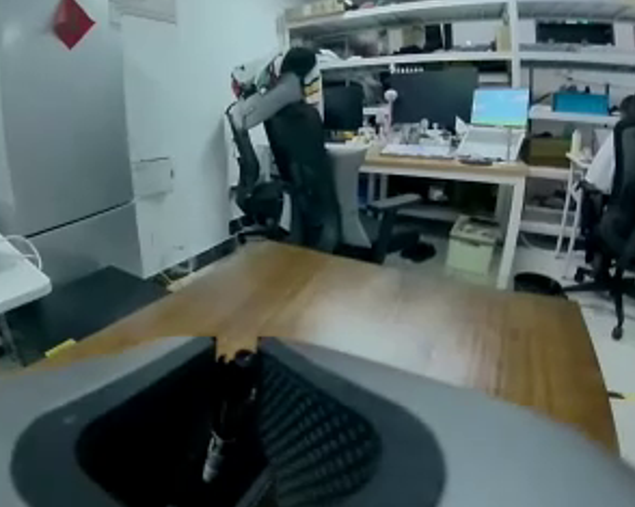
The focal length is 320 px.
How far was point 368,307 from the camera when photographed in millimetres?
522

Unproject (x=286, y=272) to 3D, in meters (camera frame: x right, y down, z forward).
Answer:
(-0.056, 0.036, 0.604)

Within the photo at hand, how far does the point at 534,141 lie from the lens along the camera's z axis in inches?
90.79

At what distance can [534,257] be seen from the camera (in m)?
2.220

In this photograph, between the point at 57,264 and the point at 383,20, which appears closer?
the point at 57,264

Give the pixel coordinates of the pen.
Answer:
(223, 423)

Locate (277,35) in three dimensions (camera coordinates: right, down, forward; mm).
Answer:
(-300, -1980, 2542)

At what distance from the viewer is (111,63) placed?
2.972 feet

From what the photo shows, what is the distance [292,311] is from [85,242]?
952 millimetres

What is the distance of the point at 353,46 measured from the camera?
300.1 centimetres

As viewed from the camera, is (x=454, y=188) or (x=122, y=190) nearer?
(x=122, y=190)

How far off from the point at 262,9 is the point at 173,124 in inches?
59.10

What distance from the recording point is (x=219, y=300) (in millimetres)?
506

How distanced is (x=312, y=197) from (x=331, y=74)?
2.206 metres

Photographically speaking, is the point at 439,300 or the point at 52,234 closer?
the point at 439,300

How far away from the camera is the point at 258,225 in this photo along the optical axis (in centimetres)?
271.5

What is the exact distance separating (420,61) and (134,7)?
6.746ft

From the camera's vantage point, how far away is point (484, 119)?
185.5cm
